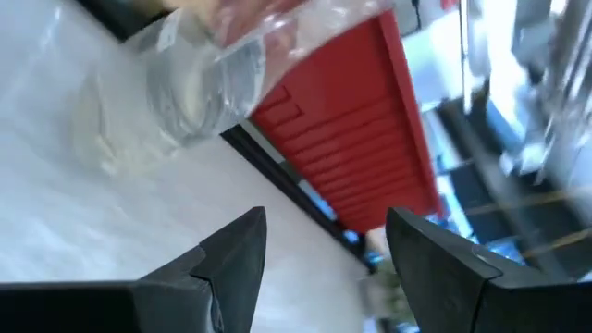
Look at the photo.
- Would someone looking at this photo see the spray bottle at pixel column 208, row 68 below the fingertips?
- no
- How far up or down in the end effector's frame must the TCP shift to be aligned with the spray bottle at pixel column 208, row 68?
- 5.1 centimetres up
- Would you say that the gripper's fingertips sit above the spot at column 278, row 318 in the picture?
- yes
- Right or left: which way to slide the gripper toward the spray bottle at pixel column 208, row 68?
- left
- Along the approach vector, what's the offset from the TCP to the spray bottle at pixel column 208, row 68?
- approx. 7.7 centimetres
